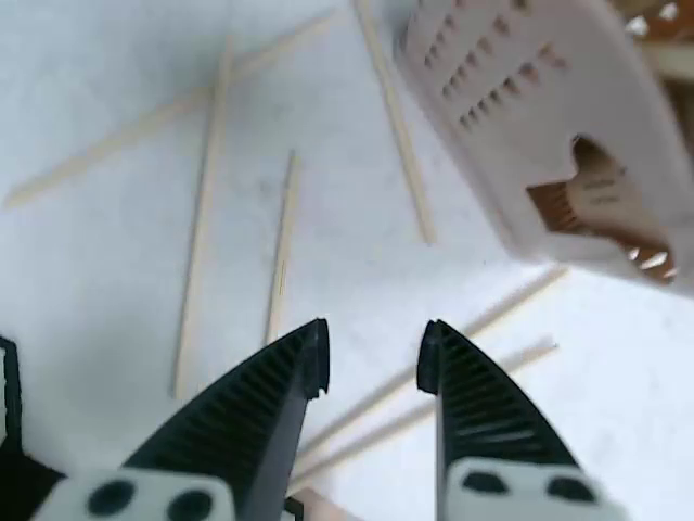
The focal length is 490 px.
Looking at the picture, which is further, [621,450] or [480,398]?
[621,450]

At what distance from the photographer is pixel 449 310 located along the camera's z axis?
256 mm

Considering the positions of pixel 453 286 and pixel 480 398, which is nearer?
pixel 480 398

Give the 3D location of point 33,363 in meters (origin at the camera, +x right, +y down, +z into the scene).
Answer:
(-0.166, 0.052, 0.252)

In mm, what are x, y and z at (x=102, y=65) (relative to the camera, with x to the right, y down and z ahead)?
(-123, -94, 238)

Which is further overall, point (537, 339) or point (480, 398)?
point (537, 339)

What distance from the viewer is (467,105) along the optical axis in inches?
7.97

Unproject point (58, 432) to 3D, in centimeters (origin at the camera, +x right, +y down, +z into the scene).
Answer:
(-15.8, 9.1, 25.9)

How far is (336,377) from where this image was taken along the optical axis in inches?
10.16

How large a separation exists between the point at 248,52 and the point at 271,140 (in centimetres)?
4.3

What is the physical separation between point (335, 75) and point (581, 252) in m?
0.141

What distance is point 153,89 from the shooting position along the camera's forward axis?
23.9 cm

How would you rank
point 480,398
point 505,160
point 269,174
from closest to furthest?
point 480,398, point 505,160, point 269,174

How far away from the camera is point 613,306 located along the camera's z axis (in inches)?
10.20

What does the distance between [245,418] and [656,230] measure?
12.0 cm

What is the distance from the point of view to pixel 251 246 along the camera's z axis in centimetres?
24.8

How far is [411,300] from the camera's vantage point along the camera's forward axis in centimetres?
25.5

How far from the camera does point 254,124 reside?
242mm

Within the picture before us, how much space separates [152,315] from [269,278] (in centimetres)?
6.2

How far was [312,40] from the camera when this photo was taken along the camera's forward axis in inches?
9.48

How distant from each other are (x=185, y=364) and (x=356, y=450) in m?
0.102

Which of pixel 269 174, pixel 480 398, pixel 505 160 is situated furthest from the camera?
pixel 269 174

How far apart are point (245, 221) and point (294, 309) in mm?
51
